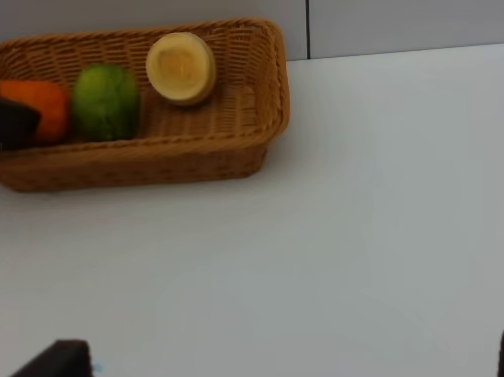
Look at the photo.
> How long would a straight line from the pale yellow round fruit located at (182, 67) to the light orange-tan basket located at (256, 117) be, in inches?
about 3.3 in
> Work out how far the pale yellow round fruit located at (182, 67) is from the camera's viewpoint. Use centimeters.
about 57.0 cm
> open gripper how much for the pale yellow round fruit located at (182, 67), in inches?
about 2.5 in
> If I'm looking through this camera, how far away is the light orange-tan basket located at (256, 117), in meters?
about 0.589 m
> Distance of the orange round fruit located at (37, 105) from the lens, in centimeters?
about 52.1 cm
